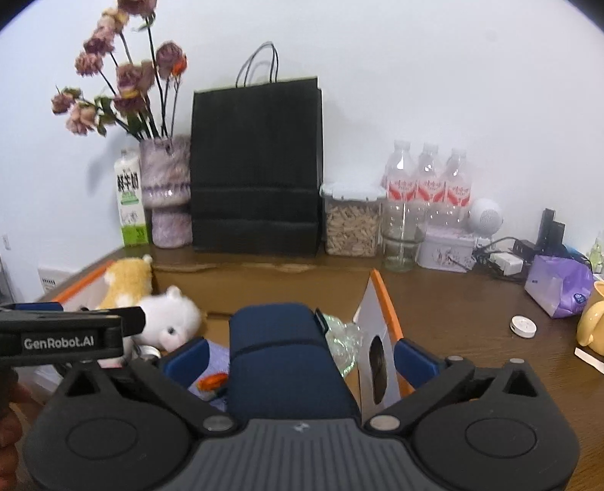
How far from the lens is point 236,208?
0.525 metres

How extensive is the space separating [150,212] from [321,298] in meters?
0.512

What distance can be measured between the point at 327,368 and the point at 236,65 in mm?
647

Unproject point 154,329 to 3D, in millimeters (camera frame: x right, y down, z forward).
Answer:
(-146, 79, 243)

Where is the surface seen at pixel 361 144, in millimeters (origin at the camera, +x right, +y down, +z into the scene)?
(122, -211, 557)

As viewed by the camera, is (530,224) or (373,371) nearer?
(373,371)

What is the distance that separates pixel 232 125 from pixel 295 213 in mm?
204

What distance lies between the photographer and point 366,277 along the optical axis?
0.964 ft

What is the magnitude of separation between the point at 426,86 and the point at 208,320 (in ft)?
1.943

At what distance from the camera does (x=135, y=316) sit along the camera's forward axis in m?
0.162

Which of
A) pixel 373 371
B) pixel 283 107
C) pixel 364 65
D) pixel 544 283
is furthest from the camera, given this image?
pixel 364 65

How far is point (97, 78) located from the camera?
0.576 meters

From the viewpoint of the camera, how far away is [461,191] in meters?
0.506

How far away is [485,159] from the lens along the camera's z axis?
1.684ft

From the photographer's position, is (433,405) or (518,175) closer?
(433,405)

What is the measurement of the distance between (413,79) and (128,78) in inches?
21.69

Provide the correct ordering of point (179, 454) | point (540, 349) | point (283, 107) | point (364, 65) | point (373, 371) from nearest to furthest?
point (179, 454)
point (373, 371)
point (540, 349)
point (283, 107)
point (364, 65)

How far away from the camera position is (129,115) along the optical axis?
0.490m

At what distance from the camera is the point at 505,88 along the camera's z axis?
44.5 centimetres

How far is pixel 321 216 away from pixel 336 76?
0.303 meters

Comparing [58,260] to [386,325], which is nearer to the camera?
[386,325]

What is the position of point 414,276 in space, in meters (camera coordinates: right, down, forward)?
(0.188, 0.049, 0.448)

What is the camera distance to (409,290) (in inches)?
15.68
